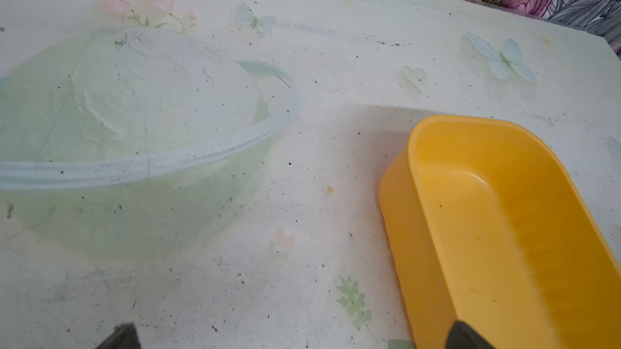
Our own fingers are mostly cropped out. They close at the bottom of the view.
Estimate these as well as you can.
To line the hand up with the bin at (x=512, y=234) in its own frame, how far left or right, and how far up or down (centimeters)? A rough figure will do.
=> 21 cm to the right; 10 cm down
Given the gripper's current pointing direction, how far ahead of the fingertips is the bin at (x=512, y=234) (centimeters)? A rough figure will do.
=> about 18 cm
